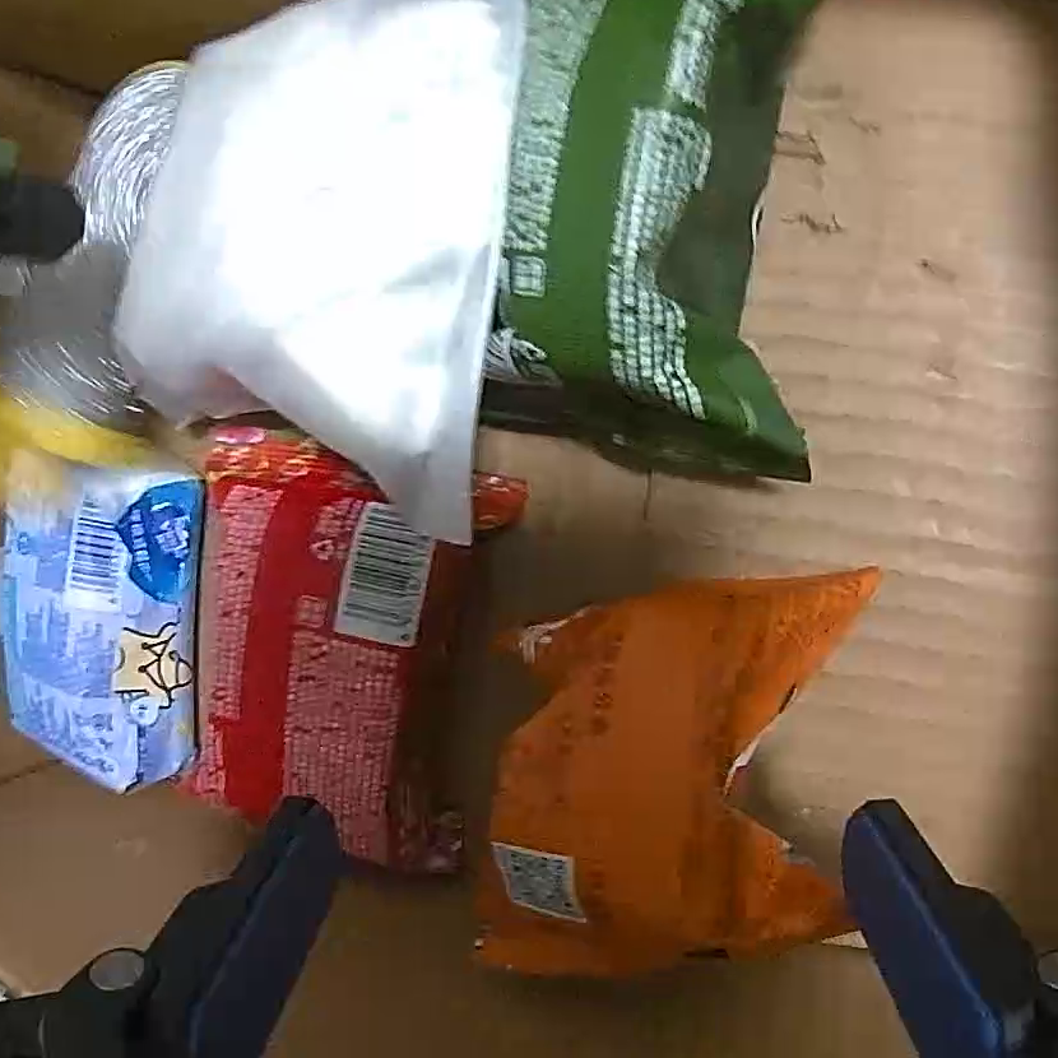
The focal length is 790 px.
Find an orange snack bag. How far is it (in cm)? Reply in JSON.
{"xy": [658, 769], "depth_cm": 11.6}
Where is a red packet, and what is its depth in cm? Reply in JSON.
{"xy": [326, 654], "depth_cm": 16.2}
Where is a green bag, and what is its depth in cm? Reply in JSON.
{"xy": [658, 208], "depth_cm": 11.0}
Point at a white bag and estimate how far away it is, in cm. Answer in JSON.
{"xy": [339, 233], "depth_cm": 11.5}
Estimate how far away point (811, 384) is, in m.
0.154
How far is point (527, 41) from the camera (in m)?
0.113
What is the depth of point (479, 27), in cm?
11.1
